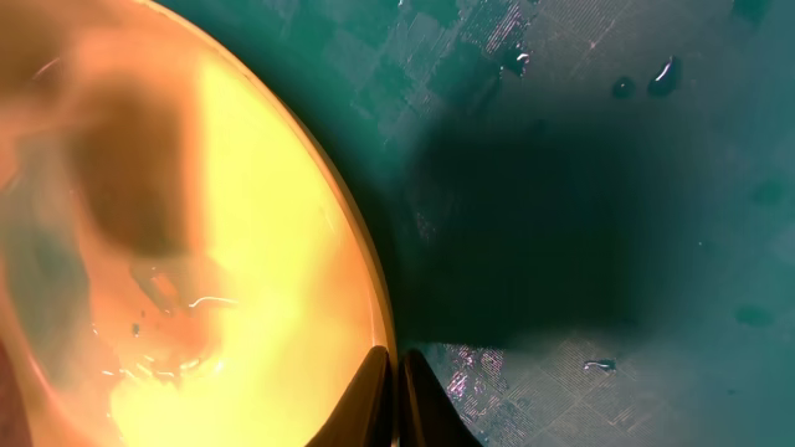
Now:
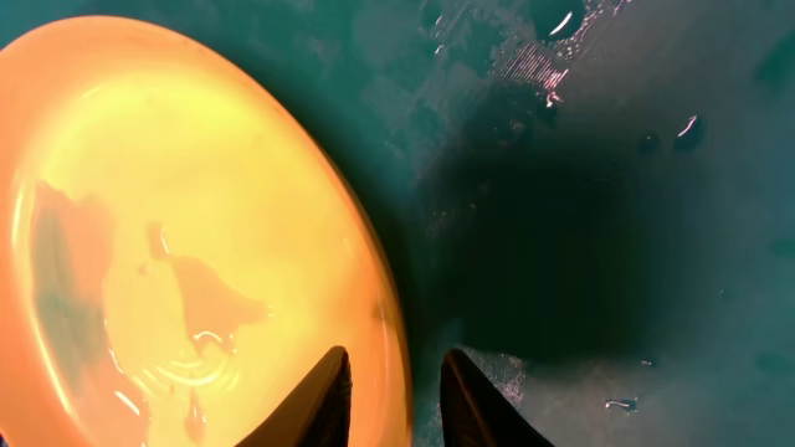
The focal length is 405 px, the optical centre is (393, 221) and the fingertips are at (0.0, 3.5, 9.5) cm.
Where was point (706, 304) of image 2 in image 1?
[686, 259]
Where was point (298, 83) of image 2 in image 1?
[260, 43]
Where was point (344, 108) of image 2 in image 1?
[307, 68]
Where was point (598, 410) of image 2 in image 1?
[577, 372]
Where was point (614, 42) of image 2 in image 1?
out of view
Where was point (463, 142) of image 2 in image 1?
[431, 97]
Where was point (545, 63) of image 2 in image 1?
[512, 9]
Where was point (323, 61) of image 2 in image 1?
[282, 17]
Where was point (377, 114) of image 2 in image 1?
[340, 73]
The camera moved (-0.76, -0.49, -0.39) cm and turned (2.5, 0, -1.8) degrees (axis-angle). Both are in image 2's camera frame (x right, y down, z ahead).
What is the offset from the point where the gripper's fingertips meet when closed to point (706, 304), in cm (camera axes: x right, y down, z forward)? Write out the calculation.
In image 1: (686, 259)
Lens distortion: small
With the camera's turn undone = (686, 259) rotated by (-2.5, 0, 1.8) degrees = (686, 286)
Disparity in x = 686 − 706 = -20 px
Pixels from centre = 686 − 393 = 293 px
Depth = (focal length × move right − pixels from centre × move ahead) / disparity = (405 × (-0.76) − 293 × (-0.39)) / (-20) = (-307.8 − (-114.27)) / (-20) = -193.53 / (-20) = 9.7 cm
Right of the camera = (x − centre x) × depth / focal length = (706 − 393) × 9.7 / 405 = 7.5 cm
Down from the camera = (y − centre y) × depth / focal length = (304 − 221) × 9.7 / 405 = 2.0 cm
Offset = (right, down, depth) − fingertips = (7.5, 2.0, 9.7) − (0.0, 3.5, 9.5) = (7.5, -1.5, 0.2) cm
Is that point where the fingertips would close? no
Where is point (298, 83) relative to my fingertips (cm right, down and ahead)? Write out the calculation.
In image 1: (260, 43)
Lens distortion: small
With the camera's turn undone = (260, 43) rotated by (-2.5, 0, 1.8) degrees = (268, 60)
Disparity in x = 268 − 298 = -30 px
Pixels from centre = 268 − 393 = -125 px
Depth = (focal length × move right − pixels from centre × move ahead) / disparity = (405 × (-0.76) − (-125) × (-0.39)) / (-30) = (-307.8 − 48.75) / (-30) = -356.55 / (-30) = 11.9 cm
Right of the camera = (x − centre x) × depth / focal length = (298 − 393) × 11.9 / 405 = -2.8 cm
Down from the camera = (y − centre y) × depth / focal length = (83 − 221) × 11.9 / 405 = -4.1 cm
Offset = (right, down, depth) − fingertips = (-2.8, -4.1, 11.9) − (0.0, 3.5, 9.5) = (-2.8, -7.6, 2.4) cm
Is that point where the fingertips would close? no
